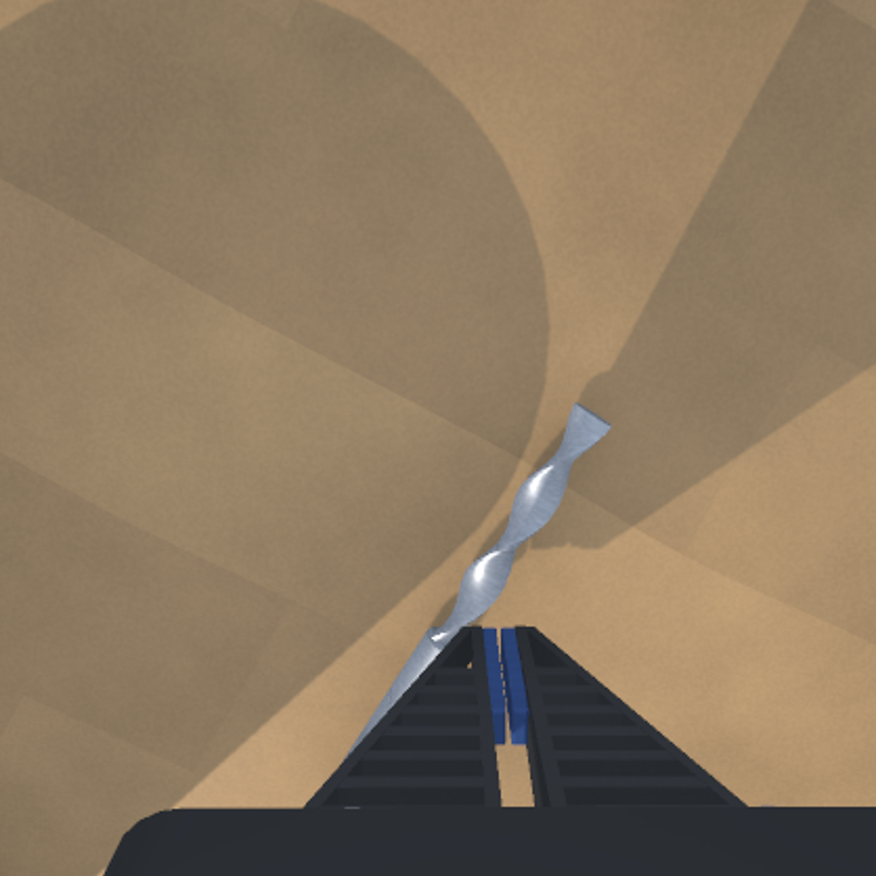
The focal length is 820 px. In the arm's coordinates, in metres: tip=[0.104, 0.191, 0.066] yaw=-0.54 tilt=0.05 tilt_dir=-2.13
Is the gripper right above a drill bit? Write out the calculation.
Drill bit: at (499, 558)
Where the gripper would land: (493, 603)
Gap right in the image ≈ 0.000 m
Gap up in the image ≈ 0.013 m
Image right, in the arm's axes = (cos(yaw), sin(yaw)) = (cos(-0.54), sin(-0.54)) = (0.858, -0.514)
Image up, in the arm's axes = (-sin(yaw), cos(yaw)) = (0.514, 0.858)
Move = gap right × image right + gap up × image up = 0.000 × (0.858, -0.514) + 0.013 × (0.514, 0.858) = (0.007, 0.011) m
New position = tip + move = (0.104, 0.191) + (0.007, 0.011) = (0.111, 0.202) m
Length of the move = √(0.007² + 0.011²) = 0.013 m
Lined up (within 0.02 m)? 0.013 < 0.02, so yes
